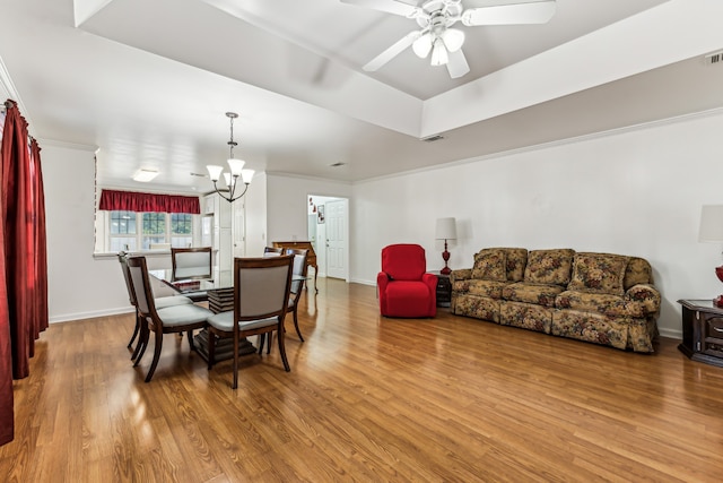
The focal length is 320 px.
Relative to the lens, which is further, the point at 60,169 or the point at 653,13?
the point at 60,169

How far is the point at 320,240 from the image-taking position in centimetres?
870

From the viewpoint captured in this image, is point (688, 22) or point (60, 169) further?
point (60, 169)

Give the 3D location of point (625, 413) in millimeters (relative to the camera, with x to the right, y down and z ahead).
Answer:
(1668, 1086, 2002)

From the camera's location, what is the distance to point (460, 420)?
6.39ft

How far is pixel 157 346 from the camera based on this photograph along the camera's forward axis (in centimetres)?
242

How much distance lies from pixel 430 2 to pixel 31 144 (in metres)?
4.23

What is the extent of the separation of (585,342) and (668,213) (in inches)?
68.7

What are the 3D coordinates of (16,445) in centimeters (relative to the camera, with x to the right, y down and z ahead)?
(-186, 109, 170)

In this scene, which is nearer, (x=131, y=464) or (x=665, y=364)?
(x=131, y=464)

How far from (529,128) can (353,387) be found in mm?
3396

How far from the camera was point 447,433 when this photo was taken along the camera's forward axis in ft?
5.96

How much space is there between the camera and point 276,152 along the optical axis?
474cm

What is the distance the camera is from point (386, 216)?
6.72 meters

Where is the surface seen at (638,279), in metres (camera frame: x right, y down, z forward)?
(3.04, 0.42, 3.47)

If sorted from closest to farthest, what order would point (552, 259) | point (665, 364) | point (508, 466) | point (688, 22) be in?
1. point (508, 466)
2. point (688, 22)
3. point (665, 364)
4. point (552, 259)

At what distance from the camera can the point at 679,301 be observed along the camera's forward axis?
10.2 ft

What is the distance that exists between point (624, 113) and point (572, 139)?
89 cm

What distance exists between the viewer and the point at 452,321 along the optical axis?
4156 mm

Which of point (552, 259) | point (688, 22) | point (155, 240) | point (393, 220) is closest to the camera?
point (688, 22)

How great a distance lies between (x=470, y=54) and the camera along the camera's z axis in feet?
8.94

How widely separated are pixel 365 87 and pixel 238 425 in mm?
3066

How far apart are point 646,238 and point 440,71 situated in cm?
307
